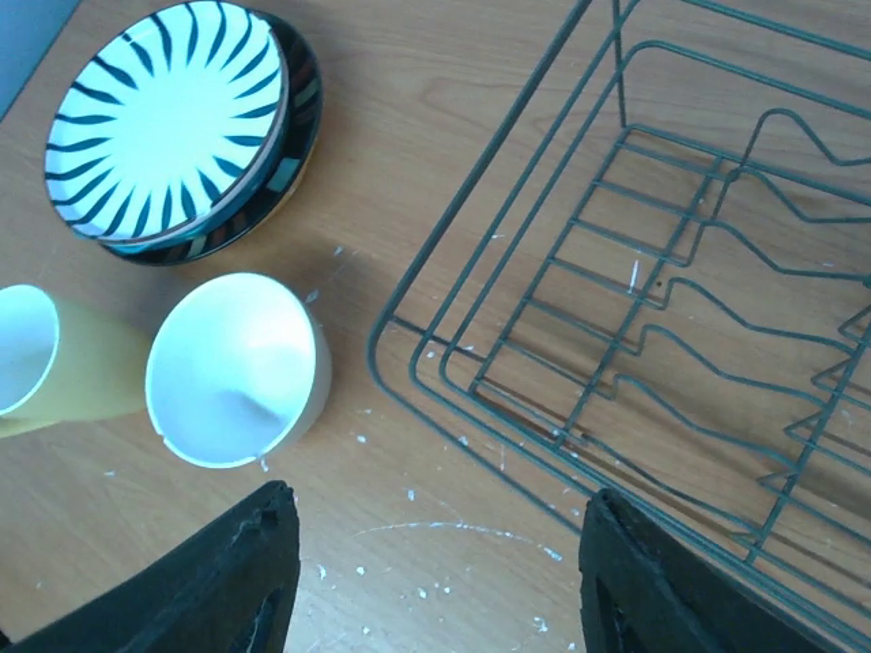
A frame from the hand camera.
1. Would the small white bowl at (240, 367) appear on the left or right if this photo were shown mirrored?
A) right
B) left
A) right
2. Dragging the pale yellow mug to the left in the image: away from the centre or toward the centre?
A) away from the centre
B) toward the centre
A) away from the centre
